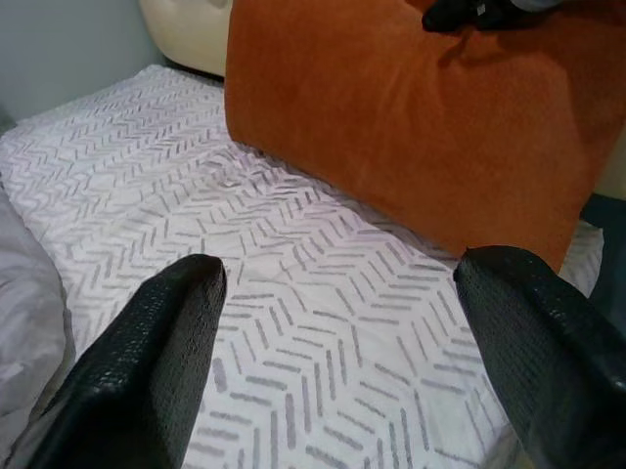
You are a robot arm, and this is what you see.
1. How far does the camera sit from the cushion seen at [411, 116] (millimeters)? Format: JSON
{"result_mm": 334}
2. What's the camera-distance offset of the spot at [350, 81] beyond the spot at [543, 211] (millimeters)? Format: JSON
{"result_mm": 77}
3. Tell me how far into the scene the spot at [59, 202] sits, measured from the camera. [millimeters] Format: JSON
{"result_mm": 515}
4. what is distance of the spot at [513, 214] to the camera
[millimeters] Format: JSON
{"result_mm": 303}
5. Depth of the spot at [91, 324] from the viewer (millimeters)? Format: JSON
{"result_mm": 355}
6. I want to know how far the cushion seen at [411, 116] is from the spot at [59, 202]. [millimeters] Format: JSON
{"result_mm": 458}
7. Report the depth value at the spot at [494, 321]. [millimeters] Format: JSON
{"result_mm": 82}
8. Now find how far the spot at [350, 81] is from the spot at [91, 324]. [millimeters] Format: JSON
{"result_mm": 325}
